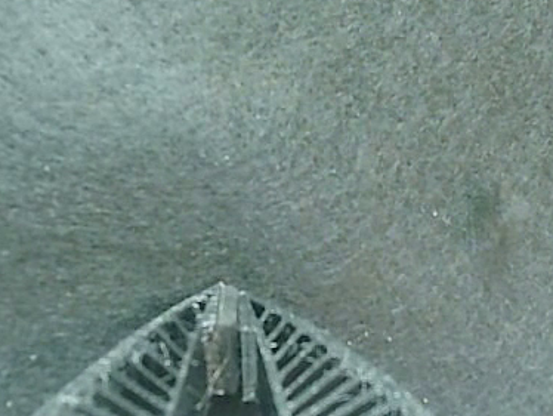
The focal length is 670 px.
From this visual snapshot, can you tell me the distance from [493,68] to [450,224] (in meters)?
0.038

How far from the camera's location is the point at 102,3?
0.137 meters

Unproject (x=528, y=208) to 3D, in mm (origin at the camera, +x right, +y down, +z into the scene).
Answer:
(57, 0, 154)

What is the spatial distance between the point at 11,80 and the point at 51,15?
1.5cm

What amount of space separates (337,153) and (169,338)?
5.4cm

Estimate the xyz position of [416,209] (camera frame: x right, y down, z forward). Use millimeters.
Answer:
(31, 0, 149)

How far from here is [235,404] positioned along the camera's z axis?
0.449 ft

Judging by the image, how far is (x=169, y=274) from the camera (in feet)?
0.451

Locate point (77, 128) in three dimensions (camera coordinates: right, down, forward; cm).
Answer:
(-4.0, -1.6, 13.5)

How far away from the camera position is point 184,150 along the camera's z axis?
0.138 m

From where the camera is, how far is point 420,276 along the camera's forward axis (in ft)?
0.485

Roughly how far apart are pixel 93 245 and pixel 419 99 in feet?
0.254

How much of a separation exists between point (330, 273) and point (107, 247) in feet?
0.154

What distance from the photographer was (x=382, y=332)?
0.146 meters

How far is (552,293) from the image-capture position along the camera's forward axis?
154mm

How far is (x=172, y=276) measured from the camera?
138 millimetres

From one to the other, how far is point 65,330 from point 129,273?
0.016 metres

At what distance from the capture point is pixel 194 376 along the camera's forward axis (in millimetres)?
114
